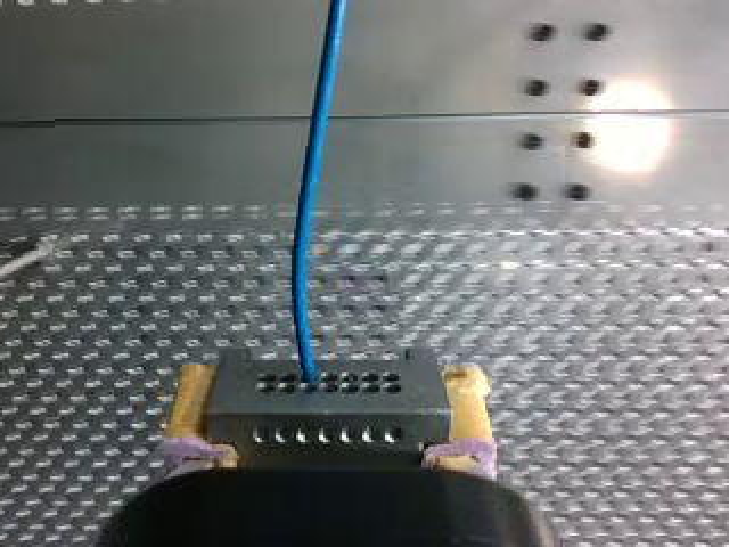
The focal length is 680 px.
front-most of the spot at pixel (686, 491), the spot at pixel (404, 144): The spot at pixel (404, 144).
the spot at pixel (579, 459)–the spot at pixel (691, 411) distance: 7.8 centimetres.
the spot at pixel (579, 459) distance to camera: 47.2 centimetres.
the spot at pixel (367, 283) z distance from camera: 43.9 centimetres.
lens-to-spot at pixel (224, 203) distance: 42.5 centimetres.
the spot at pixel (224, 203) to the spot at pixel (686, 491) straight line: 36.6 centimetres.
